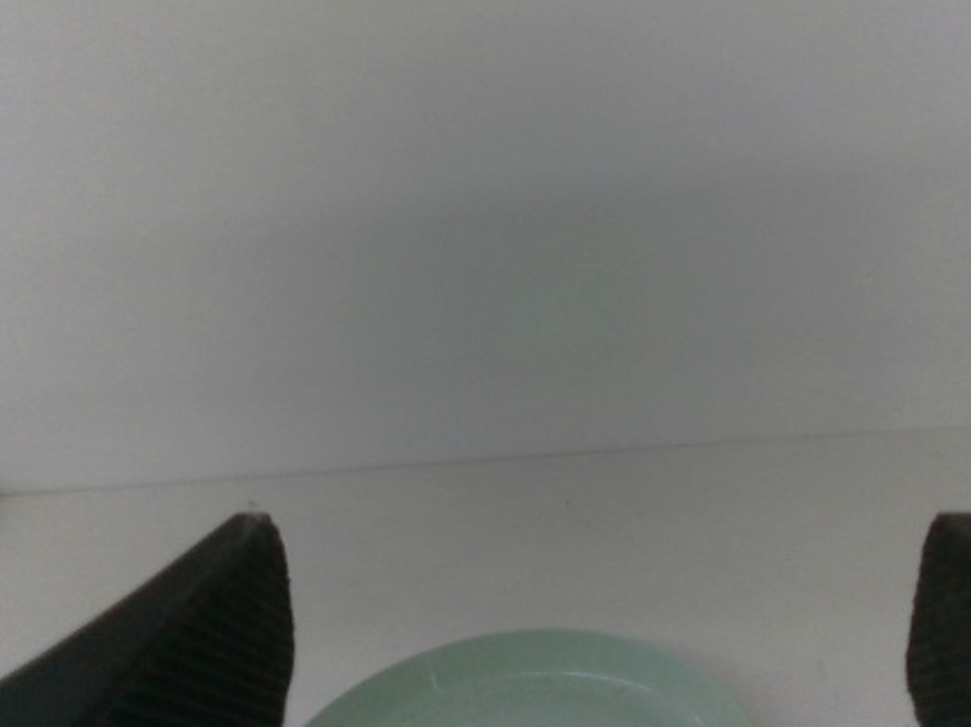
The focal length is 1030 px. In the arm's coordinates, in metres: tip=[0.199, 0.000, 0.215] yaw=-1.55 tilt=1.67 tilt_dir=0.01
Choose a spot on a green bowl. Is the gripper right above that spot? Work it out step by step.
Green bowl: pixel (525, 678)
Where the gripper would land: below the picture
Gap right in the picture ≈ -0.042 m
Gap up in the picture ≈ 0.283 m
Picture right, in the arm's axes = (cos(yaw), sin(yaw)) = (cos(-1.55), sin(-1.55)) = (0.021, -1.000)
Picture up, in the arm's axes = (-sin(yaw), cos(yaw)) = (1.000, 0.021)
Move = gap right × picture right + gap up × picture up = -0.042 × (0.021, -1.000) + 0.283 × (1.000, 0.021) = (0.282, 0.048) m
Goal = tip + move = (0.199, 0.000) + (0.282, 0.048) = (0.481, 0.048) m
Length of the move = √(0.282² + 0.048²) = 0.286 m
Lined up (within 0.02 m)? 0.286 ≥ 0.02, so no
